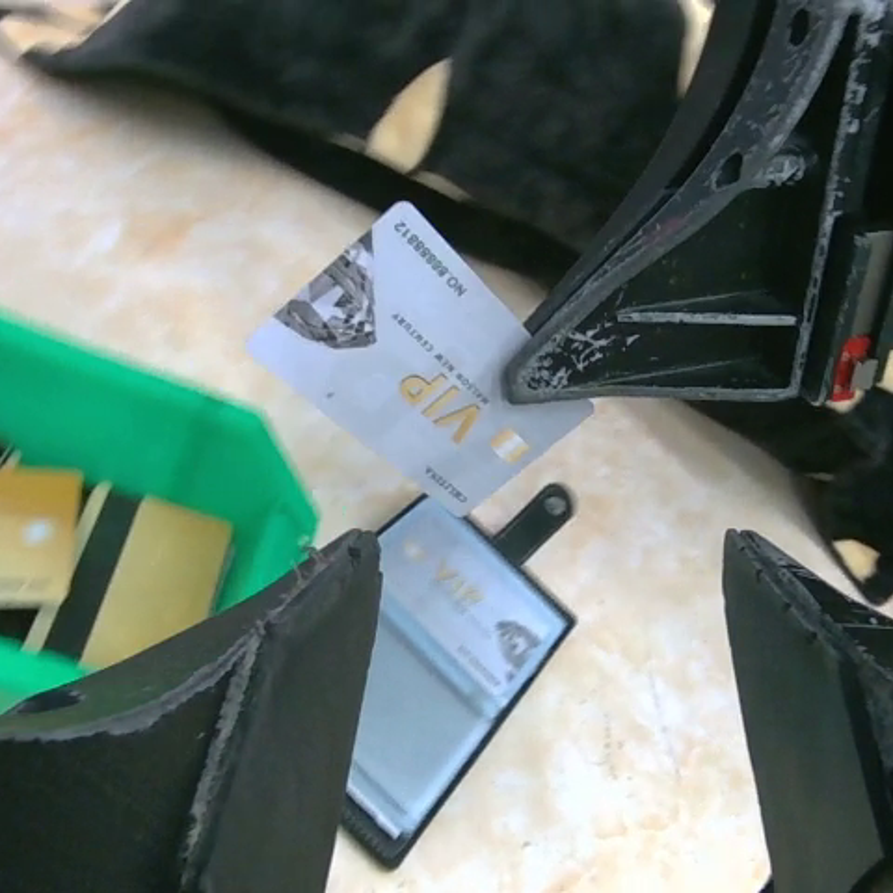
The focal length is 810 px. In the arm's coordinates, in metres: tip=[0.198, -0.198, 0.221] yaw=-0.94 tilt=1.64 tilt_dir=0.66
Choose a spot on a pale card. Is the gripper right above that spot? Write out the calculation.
Pale card: at (417, 382)
Going straight down, the gripper lands at: (263, 871)
Gap right in the picture ≈ -0.021 m, after correcting for the viewing angle (in raw pixels, the point is right of the landing spot)
Gap up in the picture ≈ 0.068 m
Picture right, in the arm's axes = (cos(yaw), sin(yaw)) = (cos(-0.94), sin(-0.94)) = (0.590, -0.808)
Picture up, in the arm's axes = (-sin(yaw), cos(yaw)) = (0.808, 0.590)
Move = gap right * picture right + gap up * picture up = -0.021 * (0.590, -0.808) + 0.068 * (0.808, 0.590) = (0.043, 0.057) m
Goal = tip + move = (0.198, -0.198) + (0.043, 0.057) = (0.241, -0.141) m
Length of the move = sqrt(0.043^2 + 0.057^2) = 0.071 m
Lined up (within 0.02 m)? 0.071 >= 0.02, so no
